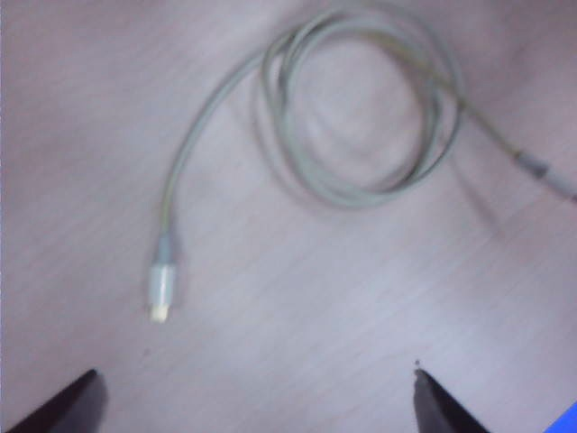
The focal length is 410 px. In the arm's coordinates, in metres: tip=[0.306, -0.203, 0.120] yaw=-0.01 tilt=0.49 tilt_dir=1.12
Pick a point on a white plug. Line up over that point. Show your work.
White plug: at (163, 289)
Spot straight below the gripper: (230, 288)
Offset right in the image ≈ -0.028 m
Offset up in the image ≈ 0.002 m
Image right, in the arm's axes = (cos(yaw), sin(yaw)) = (cos(-0.01), sin(-0.01)) = (1.000, -0.010)
Image up, in the arm's axes = (-sin(yaw), cos(yaw)) = (0.010, 1.000)
Move = offset right × image right + offset up × image up = -0.028 × (1.000, -0.010) + 0.002 × (0.010, 1.000) = (-0.028, 0.002) m
New position = tip + move = (0.306, -0.203) + (-0.028, 0.002) = (0.278, -0.201) m
Length of the move = √((-0.028)² + 0.002²) = 0.028 m
Already lined up (within 0.02 m)? 0.028 ≥ 0.02, so no
